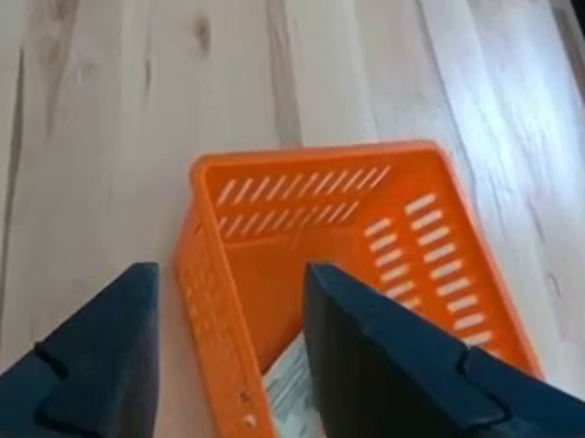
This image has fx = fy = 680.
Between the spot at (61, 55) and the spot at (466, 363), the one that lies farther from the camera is the spot at (61, 55).
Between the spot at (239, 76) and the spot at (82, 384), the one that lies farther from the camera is the spot at (239, 76).
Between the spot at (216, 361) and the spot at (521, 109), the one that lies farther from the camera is the spot at (521, 109).
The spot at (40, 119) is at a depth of 25.9 cm.
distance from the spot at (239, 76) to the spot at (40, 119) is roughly 10.0 cm
